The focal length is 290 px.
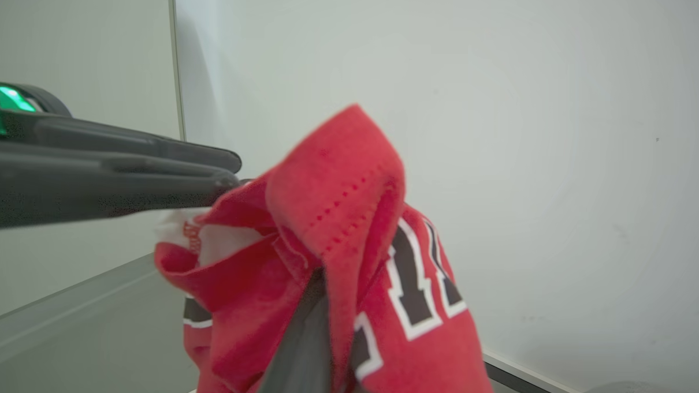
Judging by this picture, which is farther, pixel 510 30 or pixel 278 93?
pixel 278 93

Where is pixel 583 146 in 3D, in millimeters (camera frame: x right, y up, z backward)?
(331, 72, -389)

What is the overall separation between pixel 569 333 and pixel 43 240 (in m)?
0.94

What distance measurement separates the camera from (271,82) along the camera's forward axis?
2.242 ft

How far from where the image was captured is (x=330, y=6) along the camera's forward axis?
56.4 cm

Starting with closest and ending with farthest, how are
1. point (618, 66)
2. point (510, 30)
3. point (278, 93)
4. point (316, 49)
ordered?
point (618, 66) → point (510, 30) → point (316, 49) → point (278, 93)

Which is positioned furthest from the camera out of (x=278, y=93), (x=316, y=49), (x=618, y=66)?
(x=278, y=93)

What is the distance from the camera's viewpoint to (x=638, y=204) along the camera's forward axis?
14.30 inches

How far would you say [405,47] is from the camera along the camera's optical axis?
0.50 meters

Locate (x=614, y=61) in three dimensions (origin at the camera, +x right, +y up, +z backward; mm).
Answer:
(341, 176, -352)

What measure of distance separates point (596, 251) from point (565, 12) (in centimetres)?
34.0

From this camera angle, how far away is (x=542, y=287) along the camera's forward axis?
1.486 ft

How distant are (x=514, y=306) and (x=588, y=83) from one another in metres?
0.37

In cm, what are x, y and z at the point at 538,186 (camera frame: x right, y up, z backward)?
(29.5, 1.6, -43.2)

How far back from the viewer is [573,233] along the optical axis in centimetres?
41.5

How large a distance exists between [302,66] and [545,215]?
54.8cm

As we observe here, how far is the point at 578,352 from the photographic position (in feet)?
1.43

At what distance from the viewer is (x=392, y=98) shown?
530mm

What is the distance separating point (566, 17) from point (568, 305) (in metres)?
0.43

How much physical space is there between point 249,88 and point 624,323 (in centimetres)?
88.0

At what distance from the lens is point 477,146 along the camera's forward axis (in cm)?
46.9
